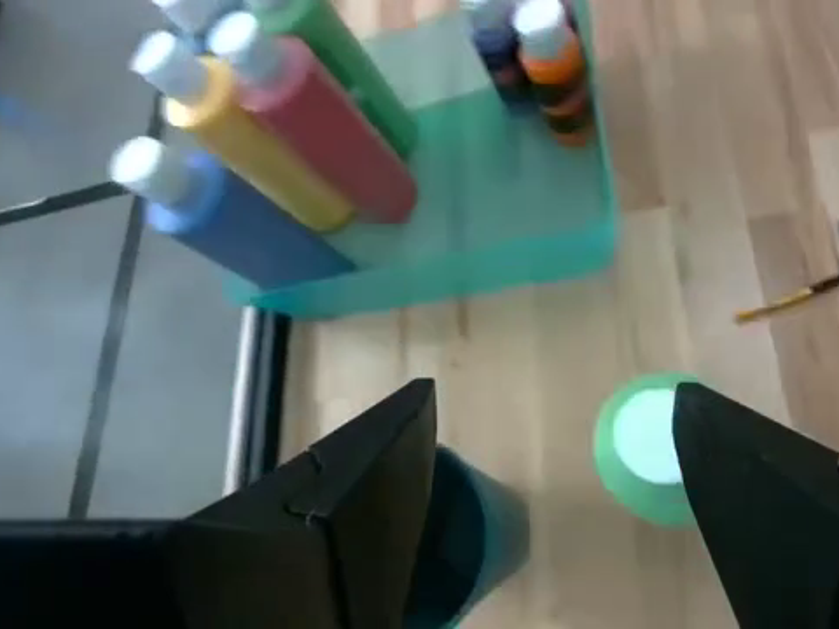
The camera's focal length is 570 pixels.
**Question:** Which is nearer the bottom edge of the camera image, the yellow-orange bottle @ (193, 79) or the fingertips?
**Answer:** The fingertips.

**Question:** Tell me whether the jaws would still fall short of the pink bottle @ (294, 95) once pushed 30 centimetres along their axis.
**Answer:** No.

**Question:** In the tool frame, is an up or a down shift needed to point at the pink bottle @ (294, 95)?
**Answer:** up

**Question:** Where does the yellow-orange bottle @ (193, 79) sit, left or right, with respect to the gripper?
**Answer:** left

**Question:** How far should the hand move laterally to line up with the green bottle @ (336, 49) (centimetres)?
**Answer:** 11.5 to the left

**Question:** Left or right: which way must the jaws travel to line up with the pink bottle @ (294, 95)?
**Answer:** left

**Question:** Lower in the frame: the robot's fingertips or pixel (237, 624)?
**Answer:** Pixel (237, 624).

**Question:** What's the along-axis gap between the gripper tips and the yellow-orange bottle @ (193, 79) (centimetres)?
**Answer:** 23.2

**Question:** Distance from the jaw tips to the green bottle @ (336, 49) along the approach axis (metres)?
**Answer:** 0.284

